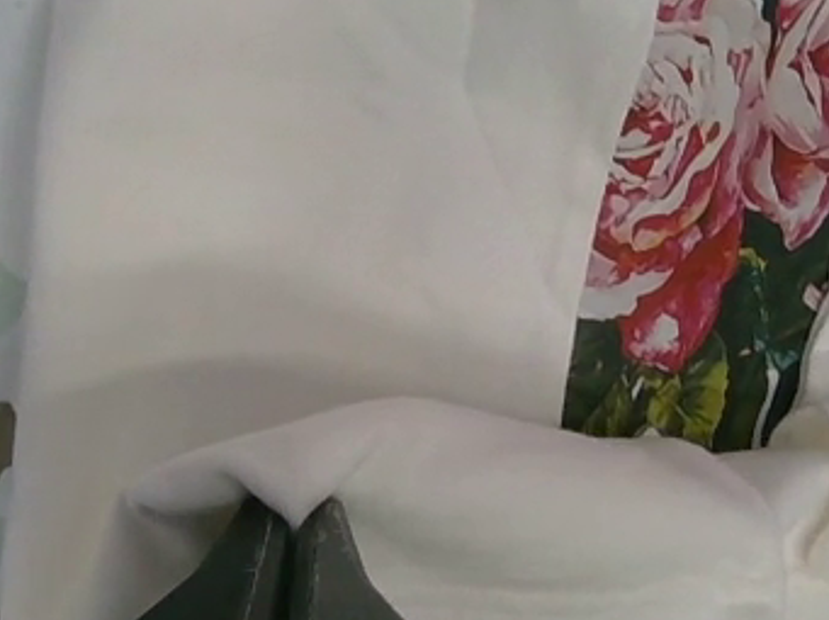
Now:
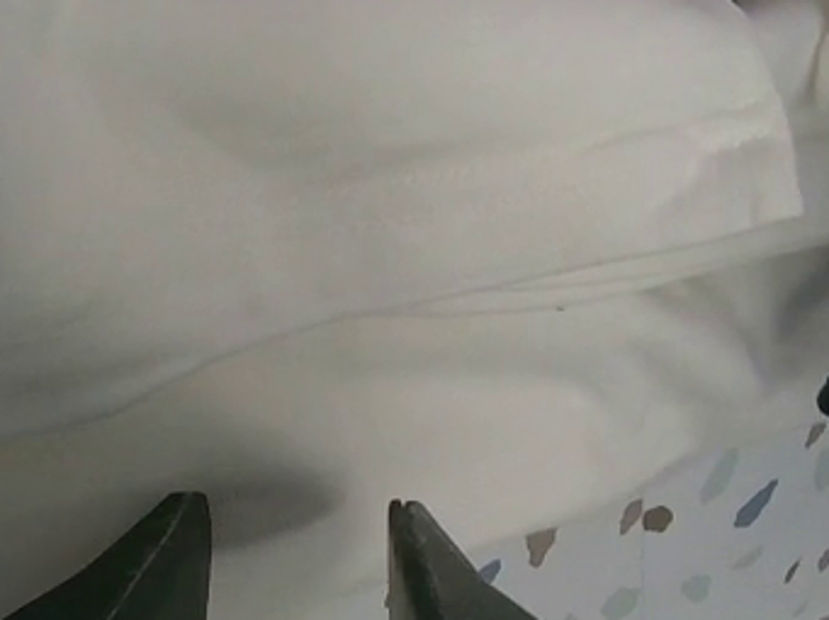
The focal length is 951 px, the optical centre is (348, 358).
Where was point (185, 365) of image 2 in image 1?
hidden
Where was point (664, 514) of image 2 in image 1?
out of view
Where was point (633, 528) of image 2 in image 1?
out of view
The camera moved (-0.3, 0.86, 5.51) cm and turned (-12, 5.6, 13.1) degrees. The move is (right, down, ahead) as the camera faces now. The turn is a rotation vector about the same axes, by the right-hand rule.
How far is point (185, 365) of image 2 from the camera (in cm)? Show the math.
In image 1: hidden, so can't triangulate
Depth by eye ≈ 13.4 cm
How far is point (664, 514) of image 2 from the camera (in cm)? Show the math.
In image 1: out of view, so can't triangulate
Depth by eye ≈ 25.8 cm
